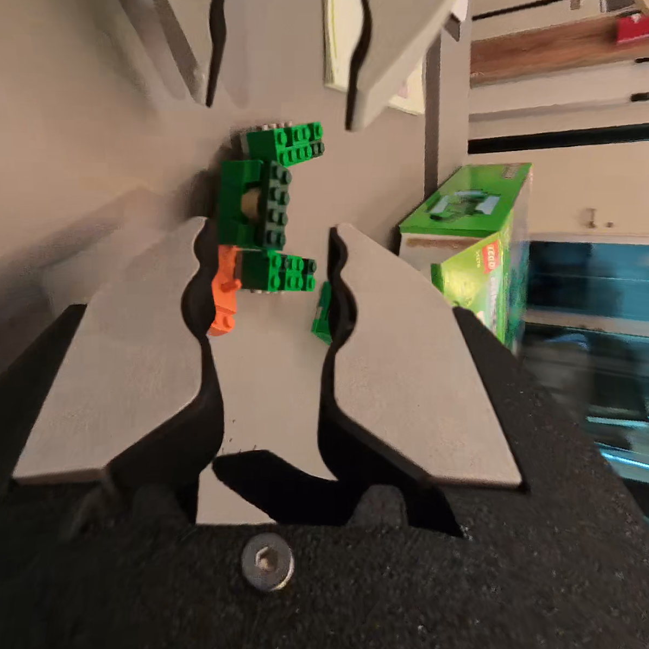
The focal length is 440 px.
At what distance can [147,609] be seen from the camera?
4.9 cm

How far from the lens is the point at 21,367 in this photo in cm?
7.3

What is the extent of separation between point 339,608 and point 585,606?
29 mm

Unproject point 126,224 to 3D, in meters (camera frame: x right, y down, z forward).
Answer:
(-0.066, -0.034, 0.132)

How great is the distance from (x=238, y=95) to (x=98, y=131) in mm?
72

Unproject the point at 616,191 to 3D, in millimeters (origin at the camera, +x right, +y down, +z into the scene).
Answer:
(2015, -996, 3256)

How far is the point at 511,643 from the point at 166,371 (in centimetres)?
5.7

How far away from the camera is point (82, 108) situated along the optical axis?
0.112 m

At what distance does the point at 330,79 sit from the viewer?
22.7 cm

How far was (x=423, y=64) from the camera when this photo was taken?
14.71 inches

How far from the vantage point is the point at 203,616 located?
1.94 inches

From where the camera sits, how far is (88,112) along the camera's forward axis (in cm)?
11.3

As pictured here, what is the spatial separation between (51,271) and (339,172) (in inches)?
7.40

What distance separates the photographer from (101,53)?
113 mm

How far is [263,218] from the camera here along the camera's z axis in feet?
0.502

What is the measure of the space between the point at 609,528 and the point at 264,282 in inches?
5.02

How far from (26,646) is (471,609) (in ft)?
0.148

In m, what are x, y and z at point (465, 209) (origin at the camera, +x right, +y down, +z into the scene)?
(0.112, -0.102, 0.369)
